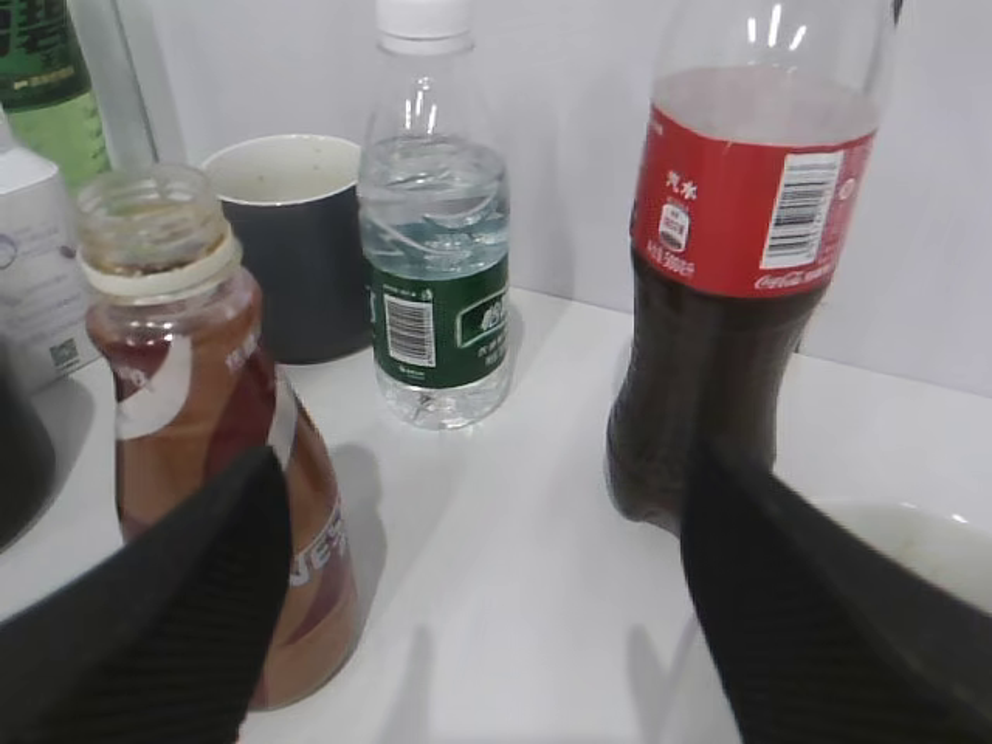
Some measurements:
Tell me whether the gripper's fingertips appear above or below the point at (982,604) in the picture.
Above.

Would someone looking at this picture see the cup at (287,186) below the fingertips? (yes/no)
No.

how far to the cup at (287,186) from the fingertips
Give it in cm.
29.8 centimetres.

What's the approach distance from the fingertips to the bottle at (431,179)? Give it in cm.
16.8 centimetres.

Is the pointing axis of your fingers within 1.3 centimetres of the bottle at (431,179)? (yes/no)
No.

